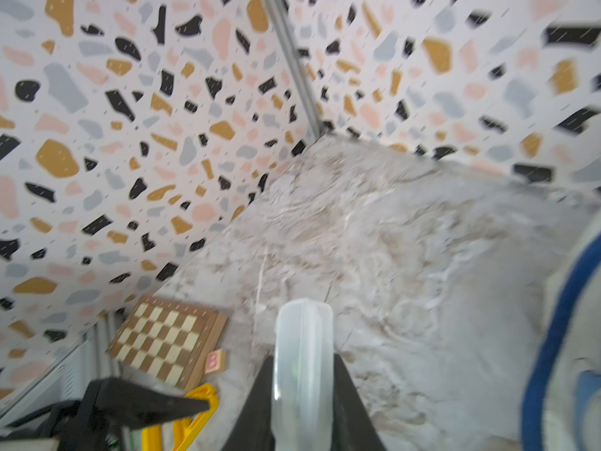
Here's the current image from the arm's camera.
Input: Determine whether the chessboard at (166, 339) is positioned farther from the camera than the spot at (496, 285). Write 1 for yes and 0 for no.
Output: 1
